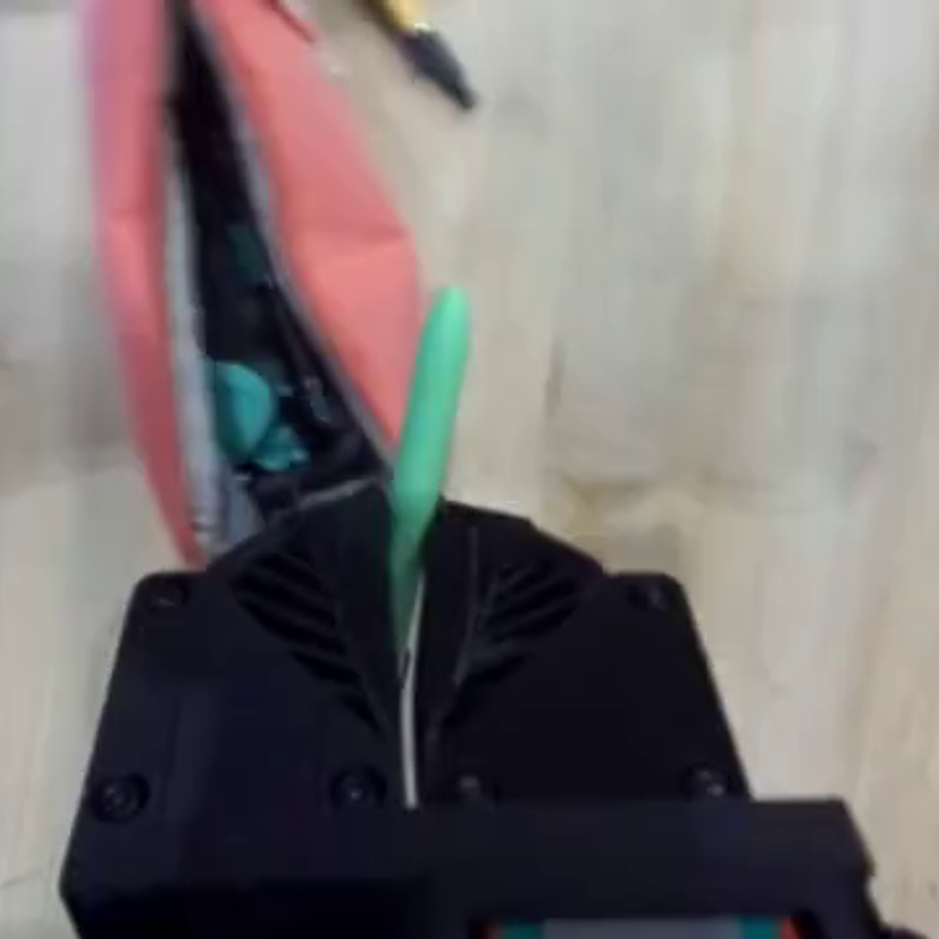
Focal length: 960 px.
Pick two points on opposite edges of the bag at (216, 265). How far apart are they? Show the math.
Physical size ≈ 9.4 cm
Opposite edges: (104, 288), (403, 229)
Apparent size = √((403 - 104)² + (288 - 229)²) = 305 px
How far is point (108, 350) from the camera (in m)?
0.364
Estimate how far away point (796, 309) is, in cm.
37.2
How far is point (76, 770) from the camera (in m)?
0.367
